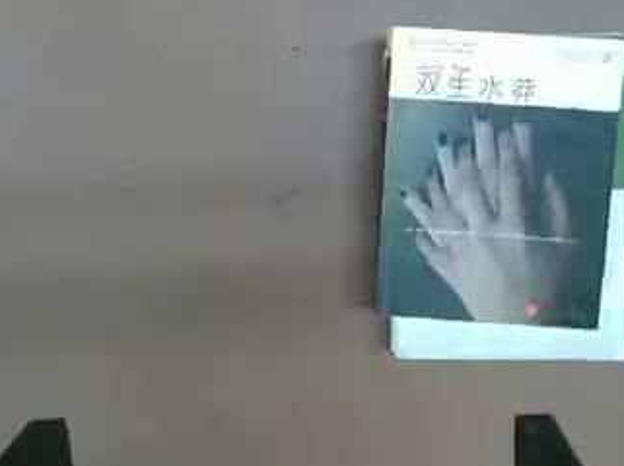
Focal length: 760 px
planar fingertip move to the book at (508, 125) (inches; positive means right and up)	5.0, 1.3
the book axial distance ahead of gripper (inches)	15.3
